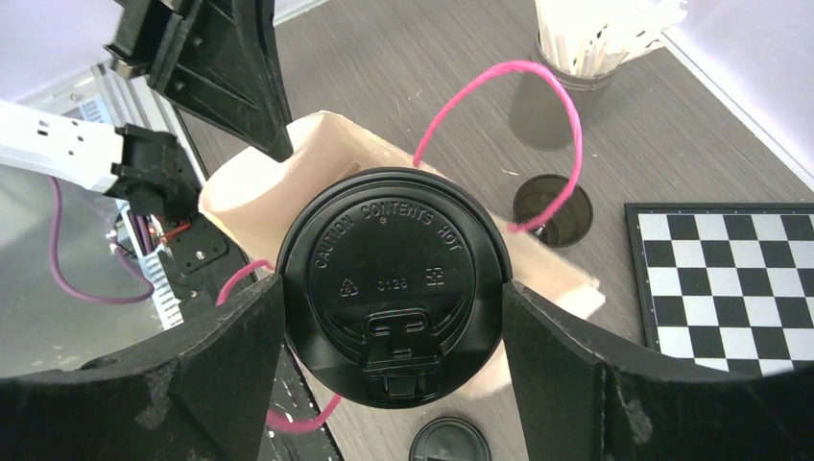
between the black-and-white chessboard and the round black plastic lid at column 394, row 268 which is further from camera
the black-and-white chessboard
With the gripper opened to 1 inch, will the round black plastic lid at column 394, row 268 fit between the fingers?
no
